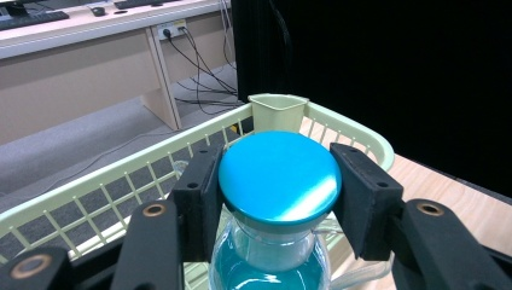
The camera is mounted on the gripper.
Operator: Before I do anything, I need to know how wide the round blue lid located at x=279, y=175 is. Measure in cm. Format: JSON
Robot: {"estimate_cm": 3.9}
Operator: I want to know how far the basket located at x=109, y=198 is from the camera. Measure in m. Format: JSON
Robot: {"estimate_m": 0.327}
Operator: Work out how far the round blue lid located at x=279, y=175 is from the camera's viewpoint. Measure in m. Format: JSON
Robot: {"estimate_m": 0.082}
